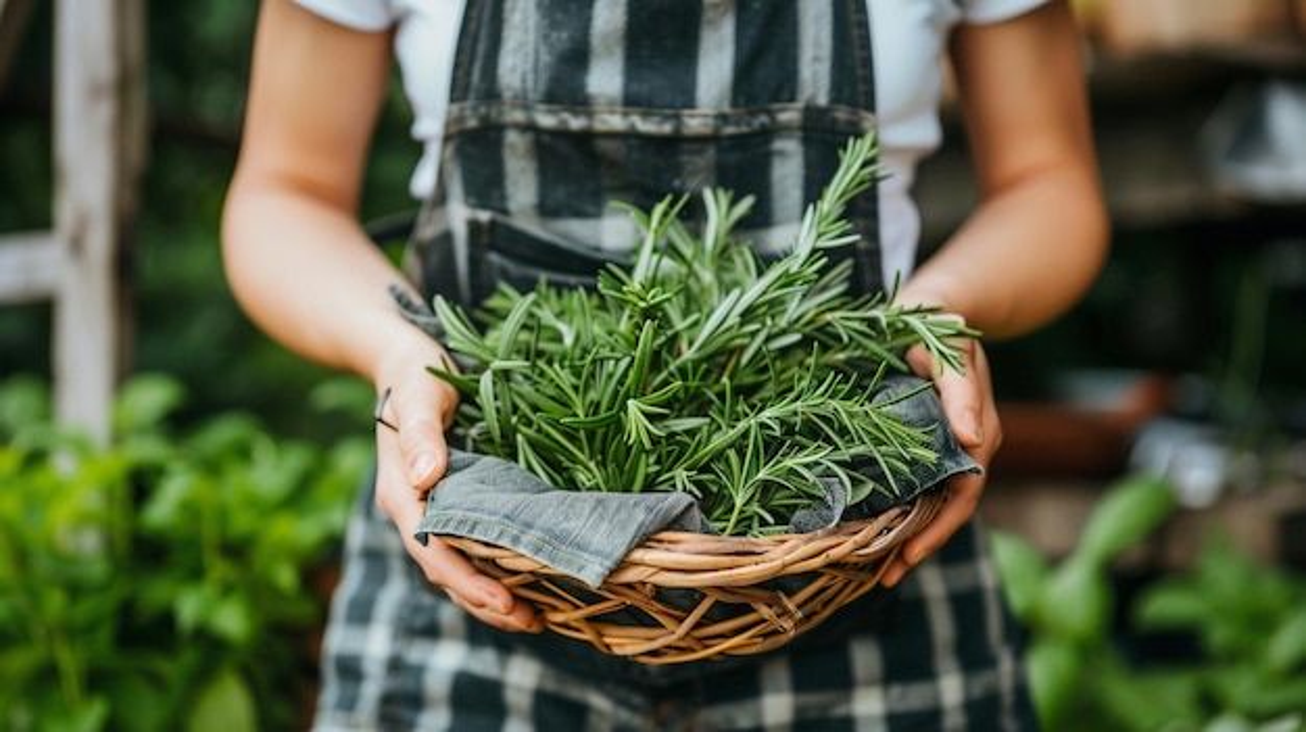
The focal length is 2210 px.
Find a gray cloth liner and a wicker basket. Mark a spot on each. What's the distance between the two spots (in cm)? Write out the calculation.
Gray cloth liner: pixel (637, 518), depth ≈ 120.7 cm
Wicker basket: pixel (712, 584), depth ≈ 119.4 cm
Offset in the image plane ≈ 5.4 cm
Depth offset = 120.7 - 119.4 = 1.3 cm
Distance = √(offset in the image plane² + depth offset²) = √(5.4² + 1.3²) = 5.6 cm
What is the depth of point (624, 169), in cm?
146.7
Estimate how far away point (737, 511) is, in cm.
126.4
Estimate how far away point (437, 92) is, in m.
1.490
